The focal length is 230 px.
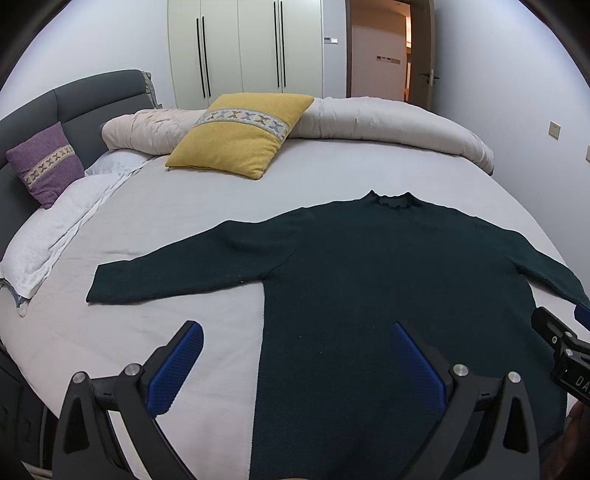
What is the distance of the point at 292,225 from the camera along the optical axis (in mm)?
367

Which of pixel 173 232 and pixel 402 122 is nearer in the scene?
pixel 173 232

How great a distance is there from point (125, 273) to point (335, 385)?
379mm

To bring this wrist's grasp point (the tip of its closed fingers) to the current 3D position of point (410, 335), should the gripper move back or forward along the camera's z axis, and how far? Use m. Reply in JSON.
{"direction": "back", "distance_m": 0.037}

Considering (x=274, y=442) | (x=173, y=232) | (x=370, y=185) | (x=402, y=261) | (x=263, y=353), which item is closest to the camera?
(x=274, y=442)

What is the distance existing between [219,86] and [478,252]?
83.75 inches

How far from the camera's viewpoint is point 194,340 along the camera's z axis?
10.1cm

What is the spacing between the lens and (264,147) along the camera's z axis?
0.555 m

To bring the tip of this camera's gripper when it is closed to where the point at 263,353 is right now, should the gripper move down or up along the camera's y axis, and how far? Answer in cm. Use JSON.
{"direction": "down", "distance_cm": 6.1}

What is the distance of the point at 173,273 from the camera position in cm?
31.7

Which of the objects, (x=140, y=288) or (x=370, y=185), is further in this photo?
(x=370, y=185)

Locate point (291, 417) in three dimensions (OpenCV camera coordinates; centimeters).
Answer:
(-0.3, 14.1, 16.4)

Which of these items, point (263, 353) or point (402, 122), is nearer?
point (263, 353)

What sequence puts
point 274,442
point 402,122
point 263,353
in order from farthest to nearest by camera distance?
point 402,122, point 263,353, point 274,442

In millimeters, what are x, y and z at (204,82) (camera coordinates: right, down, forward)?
(-779, -1503, 1429)

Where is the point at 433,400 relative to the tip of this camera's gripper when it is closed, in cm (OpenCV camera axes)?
(5.3, 2.0, -6.9)

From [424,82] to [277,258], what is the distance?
2161 millimetres

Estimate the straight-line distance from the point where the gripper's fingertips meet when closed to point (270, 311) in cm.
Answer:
11.6

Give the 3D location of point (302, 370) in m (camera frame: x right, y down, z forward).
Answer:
(0.008, 0.105, 0.191)

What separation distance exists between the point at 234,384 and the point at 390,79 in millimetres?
2856

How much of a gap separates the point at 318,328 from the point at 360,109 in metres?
0.769

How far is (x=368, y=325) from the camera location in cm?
21.4

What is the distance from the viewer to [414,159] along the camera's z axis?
0.605 metres

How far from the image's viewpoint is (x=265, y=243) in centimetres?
33.7

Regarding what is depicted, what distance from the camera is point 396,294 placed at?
23.8 centimetres

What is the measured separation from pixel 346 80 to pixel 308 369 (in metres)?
2.315

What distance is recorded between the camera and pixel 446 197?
0.441 m
